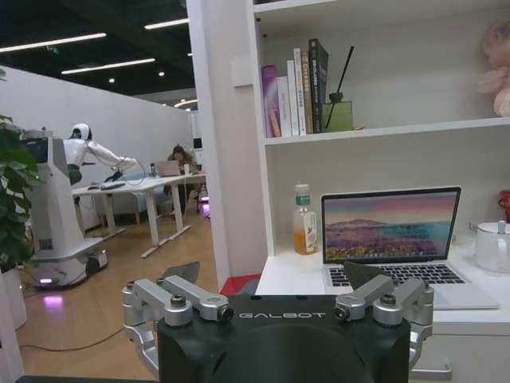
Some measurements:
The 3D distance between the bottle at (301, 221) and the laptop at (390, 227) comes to 25 cm.
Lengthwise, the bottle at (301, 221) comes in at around 21 cm.
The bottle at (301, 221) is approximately 7 cm in width.
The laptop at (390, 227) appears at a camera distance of 73 cm.
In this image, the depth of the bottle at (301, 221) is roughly 90 cm.
